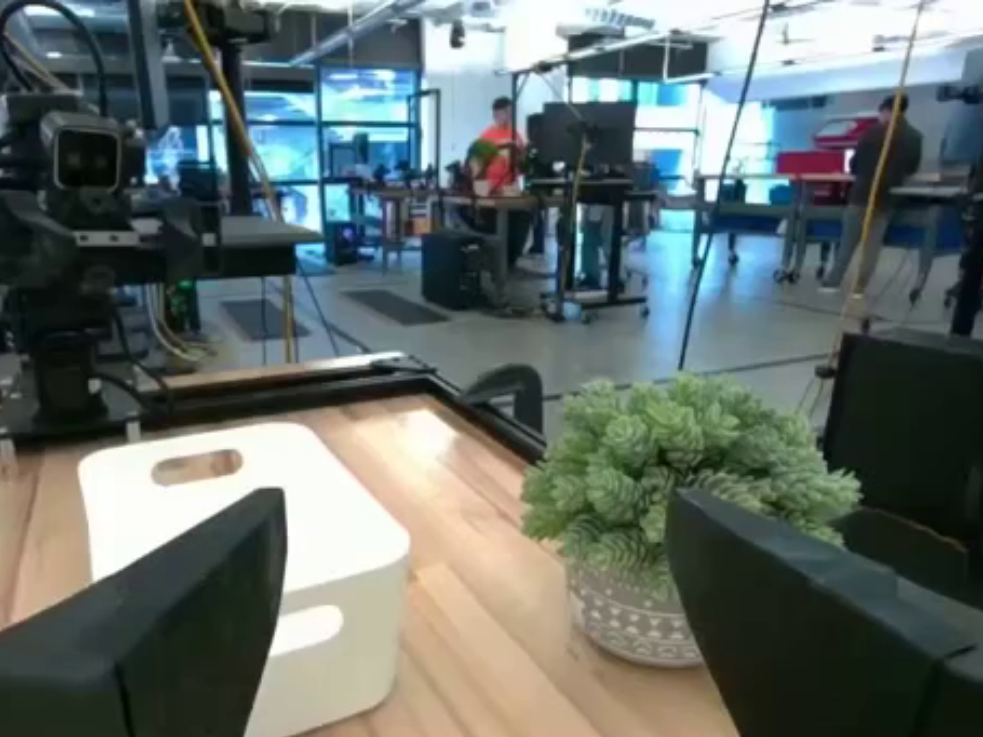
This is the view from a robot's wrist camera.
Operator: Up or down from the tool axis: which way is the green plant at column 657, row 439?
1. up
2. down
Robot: 2
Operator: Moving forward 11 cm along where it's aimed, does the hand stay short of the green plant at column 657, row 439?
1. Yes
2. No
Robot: 1
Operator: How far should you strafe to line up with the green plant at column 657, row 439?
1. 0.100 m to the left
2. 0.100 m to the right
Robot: 2
